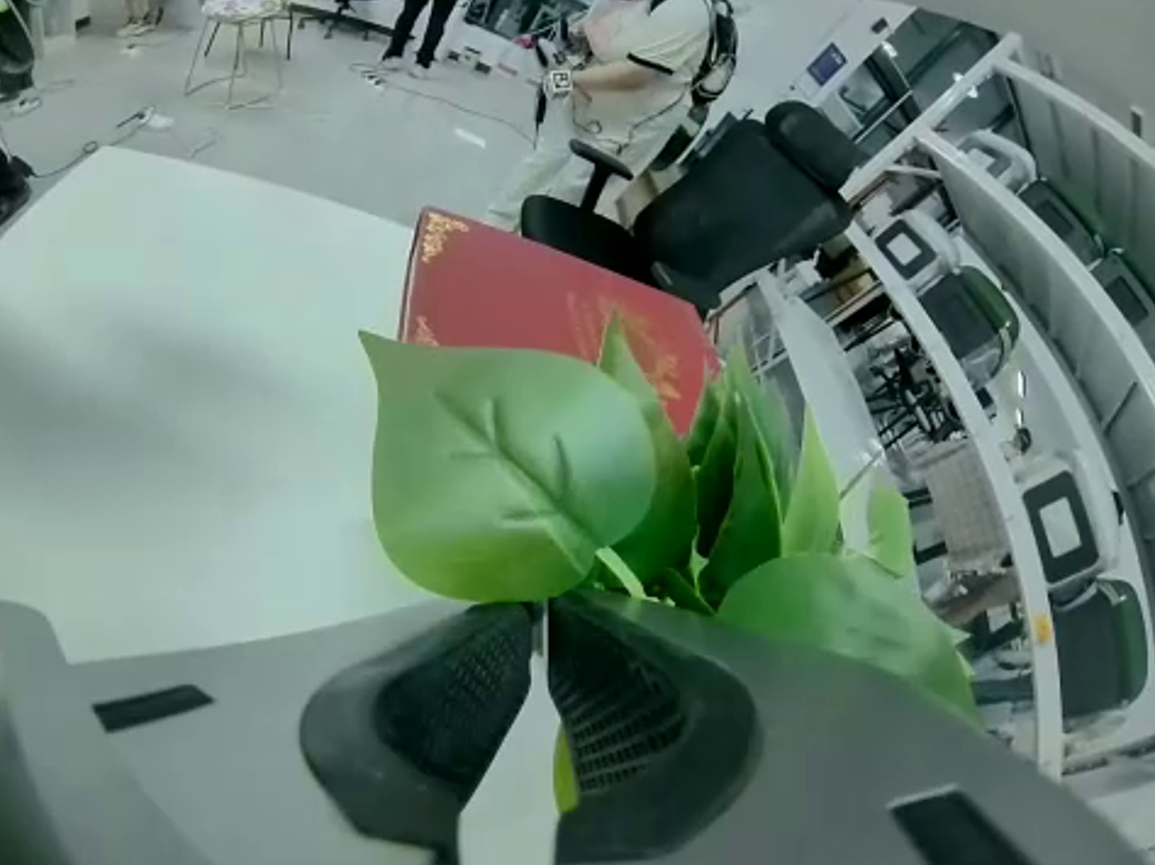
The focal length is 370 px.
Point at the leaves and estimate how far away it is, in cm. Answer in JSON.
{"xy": [520, 461], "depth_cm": 9.3}
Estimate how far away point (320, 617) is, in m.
0.145
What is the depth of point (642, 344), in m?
0.279
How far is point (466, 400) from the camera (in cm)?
9.5
